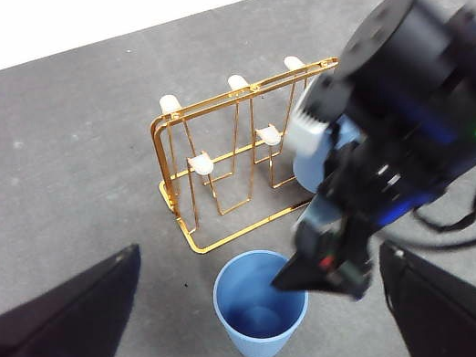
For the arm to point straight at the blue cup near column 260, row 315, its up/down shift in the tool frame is 231 mm down.
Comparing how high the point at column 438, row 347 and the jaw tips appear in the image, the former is lower.
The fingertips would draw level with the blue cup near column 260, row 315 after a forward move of 251 mm.
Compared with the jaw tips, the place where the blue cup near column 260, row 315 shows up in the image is lower.
